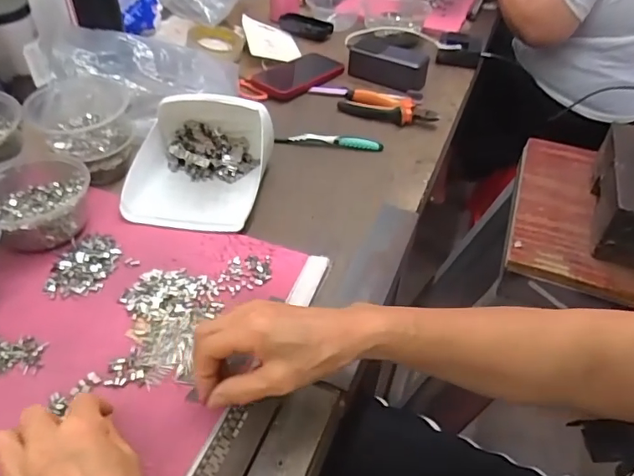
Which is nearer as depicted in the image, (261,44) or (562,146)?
(562,146)

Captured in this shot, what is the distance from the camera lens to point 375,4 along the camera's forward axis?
3.164 feet

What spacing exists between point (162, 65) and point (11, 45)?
20.8 cm

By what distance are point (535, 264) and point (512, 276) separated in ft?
0.10

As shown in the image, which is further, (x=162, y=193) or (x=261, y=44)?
(x=261, y=44)

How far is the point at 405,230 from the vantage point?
556 millimetres

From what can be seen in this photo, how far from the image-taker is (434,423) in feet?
1.83

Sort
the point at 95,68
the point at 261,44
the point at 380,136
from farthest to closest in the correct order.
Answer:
the point at 261,44
the point at 380,136
the point at 95,68

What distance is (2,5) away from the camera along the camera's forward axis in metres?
0.64

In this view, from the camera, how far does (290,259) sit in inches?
20.31

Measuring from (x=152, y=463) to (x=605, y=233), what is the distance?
53.0 cm

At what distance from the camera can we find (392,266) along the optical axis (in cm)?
51.6

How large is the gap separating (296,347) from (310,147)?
393mm

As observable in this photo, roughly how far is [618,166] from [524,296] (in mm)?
194

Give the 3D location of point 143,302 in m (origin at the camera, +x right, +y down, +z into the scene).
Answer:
(-0.164, 0.060, 0.468)

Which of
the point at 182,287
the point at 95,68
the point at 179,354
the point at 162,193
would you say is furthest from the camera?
the point at 95,68

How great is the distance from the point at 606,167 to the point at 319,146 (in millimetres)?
374

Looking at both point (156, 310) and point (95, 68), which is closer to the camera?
point (156, 310)

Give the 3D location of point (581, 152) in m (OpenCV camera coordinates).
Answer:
(0.409, -0.133, 0.758)

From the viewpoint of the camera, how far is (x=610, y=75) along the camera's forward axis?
990 millimetres

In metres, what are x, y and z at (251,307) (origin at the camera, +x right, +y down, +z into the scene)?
(-0.048, 0.051, 0.365)

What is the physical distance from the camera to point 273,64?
84.4 centimetres

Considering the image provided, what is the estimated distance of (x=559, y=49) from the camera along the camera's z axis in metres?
1.01
